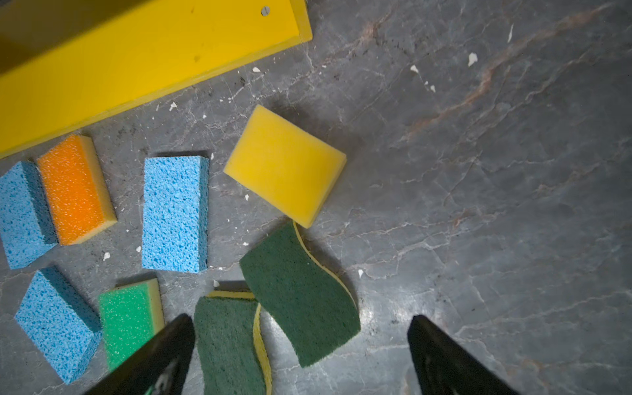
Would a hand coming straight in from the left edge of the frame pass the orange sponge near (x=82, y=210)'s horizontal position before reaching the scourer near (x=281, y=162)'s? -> yes
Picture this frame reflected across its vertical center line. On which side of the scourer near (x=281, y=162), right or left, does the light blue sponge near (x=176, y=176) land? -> right
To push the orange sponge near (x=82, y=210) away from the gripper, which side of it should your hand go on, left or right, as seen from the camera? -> right
